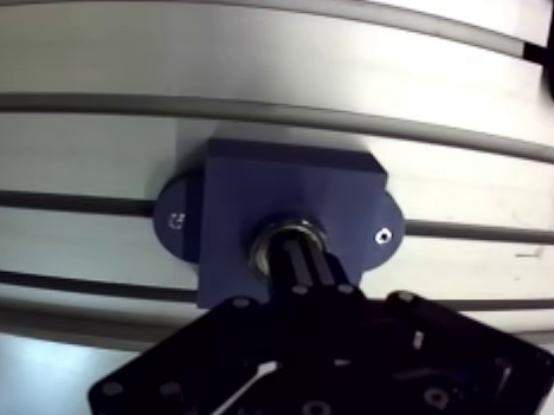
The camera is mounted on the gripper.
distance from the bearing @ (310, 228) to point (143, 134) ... 82 mm
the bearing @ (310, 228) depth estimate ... 184 mm
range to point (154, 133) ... 191 mm
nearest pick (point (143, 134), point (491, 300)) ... point (143, 134)
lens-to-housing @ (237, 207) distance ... 184 mm
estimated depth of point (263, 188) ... 181 mm
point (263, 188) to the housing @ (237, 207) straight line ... 13 mm
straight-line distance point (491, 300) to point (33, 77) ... 283 mm
